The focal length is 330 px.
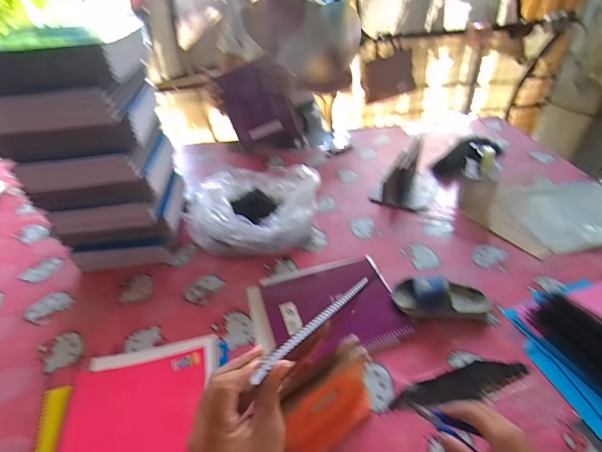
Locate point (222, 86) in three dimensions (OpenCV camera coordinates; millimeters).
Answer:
(-251, -442, 1064)

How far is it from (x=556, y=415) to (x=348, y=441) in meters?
0.309

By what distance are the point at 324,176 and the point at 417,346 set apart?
63.7cm

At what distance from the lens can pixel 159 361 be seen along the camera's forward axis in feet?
1.786

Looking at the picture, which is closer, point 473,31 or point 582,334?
point 582,334

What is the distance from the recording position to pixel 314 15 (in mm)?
1209

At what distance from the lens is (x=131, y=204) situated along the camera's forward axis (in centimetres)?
69.9

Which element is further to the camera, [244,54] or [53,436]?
[244,54]

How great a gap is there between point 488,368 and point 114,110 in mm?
760

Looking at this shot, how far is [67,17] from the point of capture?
5.889 ft

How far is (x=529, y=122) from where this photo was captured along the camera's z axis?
2358 millimetres

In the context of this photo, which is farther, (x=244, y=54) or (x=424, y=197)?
(x=244, y=54)

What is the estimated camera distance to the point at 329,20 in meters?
1.214

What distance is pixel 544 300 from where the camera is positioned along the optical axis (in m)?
0.641

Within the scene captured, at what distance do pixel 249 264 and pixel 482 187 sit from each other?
1.946ft

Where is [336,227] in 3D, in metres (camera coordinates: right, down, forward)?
(0.090, 0.003, 0.858)

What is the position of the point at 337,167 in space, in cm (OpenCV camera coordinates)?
(12.0, -19.3, 109.8)

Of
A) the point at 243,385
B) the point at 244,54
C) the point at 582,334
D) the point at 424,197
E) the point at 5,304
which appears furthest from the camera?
the point at 244,54

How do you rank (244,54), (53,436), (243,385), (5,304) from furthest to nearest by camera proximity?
(244,54)
(5,304)
(53,436)
(243,385)

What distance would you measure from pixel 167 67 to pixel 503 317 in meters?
1.983

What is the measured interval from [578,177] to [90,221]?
136.5cm

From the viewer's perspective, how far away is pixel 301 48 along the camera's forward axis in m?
1.274

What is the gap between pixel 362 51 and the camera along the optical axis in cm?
180.1
